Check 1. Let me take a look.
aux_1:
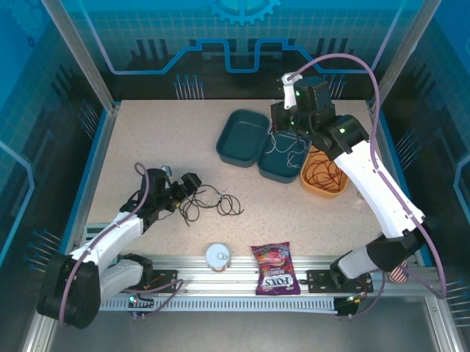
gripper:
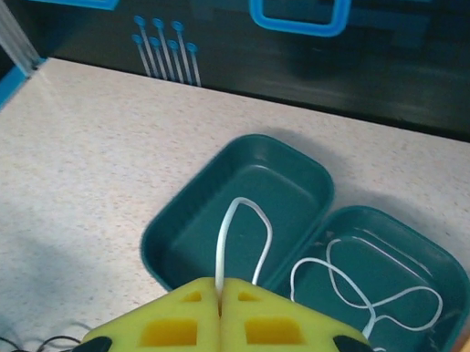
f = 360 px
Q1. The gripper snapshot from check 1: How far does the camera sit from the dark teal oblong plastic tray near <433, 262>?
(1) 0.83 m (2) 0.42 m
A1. (2) 0.42 m

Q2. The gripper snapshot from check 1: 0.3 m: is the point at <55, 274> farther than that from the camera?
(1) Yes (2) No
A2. (1) Yes

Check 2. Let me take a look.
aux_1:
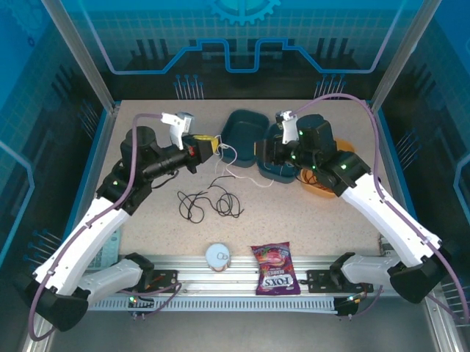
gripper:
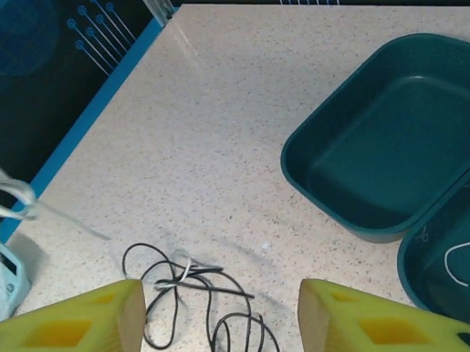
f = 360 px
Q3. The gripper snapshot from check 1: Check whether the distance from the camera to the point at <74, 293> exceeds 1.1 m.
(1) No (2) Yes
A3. (1) No

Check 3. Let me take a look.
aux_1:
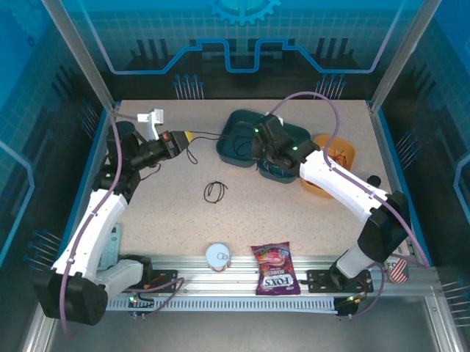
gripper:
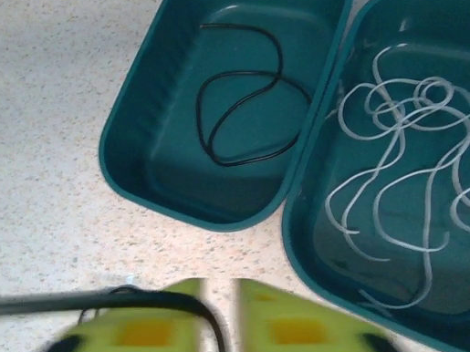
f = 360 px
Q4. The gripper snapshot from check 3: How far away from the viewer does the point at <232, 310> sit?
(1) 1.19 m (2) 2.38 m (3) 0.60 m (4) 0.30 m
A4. (4) 0.30 m

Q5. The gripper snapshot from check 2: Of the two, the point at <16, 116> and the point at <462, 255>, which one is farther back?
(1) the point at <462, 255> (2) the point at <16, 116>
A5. (2) the point at <16, 116>

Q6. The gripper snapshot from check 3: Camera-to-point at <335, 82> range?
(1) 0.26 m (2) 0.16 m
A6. (1) 0.26 m

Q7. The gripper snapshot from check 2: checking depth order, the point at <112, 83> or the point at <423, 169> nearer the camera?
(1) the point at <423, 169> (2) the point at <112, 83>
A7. (1) the point at <423, 169>

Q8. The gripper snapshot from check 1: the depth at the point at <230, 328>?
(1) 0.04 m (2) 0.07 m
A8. (2) 0.07 m

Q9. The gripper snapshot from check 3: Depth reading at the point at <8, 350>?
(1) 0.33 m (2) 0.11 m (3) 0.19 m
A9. (1) 0.33 m

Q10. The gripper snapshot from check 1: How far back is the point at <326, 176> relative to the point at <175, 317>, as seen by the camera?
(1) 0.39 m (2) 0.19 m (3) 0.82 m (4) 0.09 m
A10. (1) 0.39 m

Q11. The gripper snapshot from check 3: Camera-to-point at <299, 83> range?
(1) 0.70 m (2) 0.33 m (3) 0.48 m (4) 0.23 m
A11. (2) 0.33 m

